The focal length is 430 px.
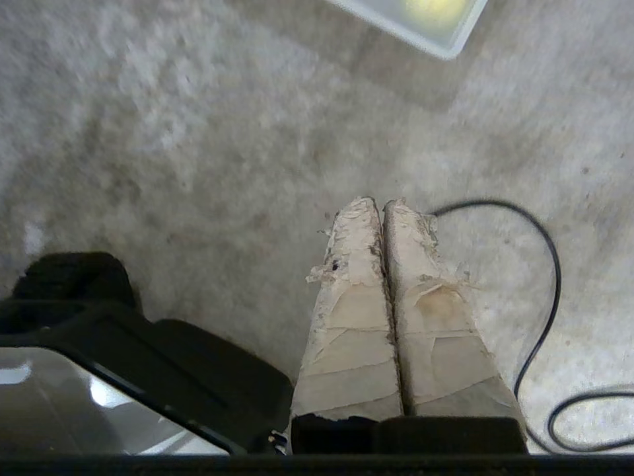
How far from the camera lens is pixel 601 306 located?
48.1 cm

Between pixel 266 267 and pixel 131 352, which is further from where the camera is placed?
pixel 266 267

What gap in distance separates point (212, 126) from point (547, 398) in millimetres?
531

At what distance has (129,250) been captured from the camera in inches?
20.91

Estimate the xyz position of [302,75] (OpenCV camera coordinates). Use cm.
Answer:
(-1.5, -17.4, 45.8)

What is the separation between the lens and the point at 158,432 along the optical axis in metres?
0.306

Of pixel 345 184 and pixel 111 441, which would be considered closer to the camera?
pixel 111 441

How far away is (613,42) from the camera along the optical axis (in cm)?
41.4

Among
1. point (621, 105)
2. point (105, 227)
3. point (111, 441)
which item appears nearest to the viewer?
point (111, 441)

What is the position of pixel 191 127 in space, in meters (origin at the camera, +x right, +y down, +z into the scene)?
(-0.140, -0.124, 0.486)

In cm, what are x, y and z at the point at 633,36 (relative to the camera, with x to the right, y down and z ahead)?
(32.2, -20.5, 41.1)

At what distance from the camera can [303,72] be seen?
1.502 ft

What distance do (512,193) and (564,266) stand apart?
0.109 m

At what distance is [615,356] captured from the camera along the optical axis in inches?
19.59

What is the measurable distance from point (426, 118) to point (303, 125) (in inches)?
5.30

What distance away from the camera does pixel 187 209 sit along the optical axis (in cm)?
51.0

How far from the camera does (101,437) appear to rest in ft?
1.007

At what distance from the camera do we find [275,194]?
0.493 metres

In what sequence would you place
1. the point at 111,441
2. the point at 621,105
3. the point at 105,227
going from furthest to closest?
the point at 105,227 > the point at 621,105 > the point at 111,441

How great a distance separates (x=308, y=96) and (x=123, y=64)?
20.6cm

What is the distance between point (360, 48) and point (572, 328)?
408 mm

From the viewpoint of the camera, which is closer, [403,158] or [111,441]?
[111,441]

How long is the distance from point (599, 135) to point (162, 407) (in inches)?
19.31
